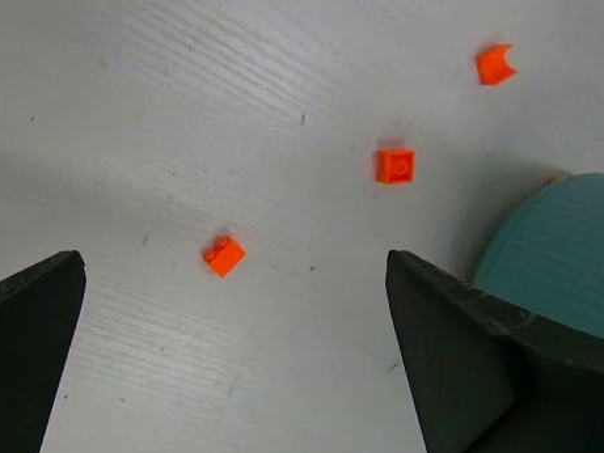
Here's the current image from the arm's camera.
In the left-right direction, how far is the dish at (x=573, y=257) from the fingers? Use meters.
right: 0.155
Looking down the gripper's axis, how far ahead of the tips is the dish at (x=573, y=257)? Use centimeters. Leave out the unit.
4.8
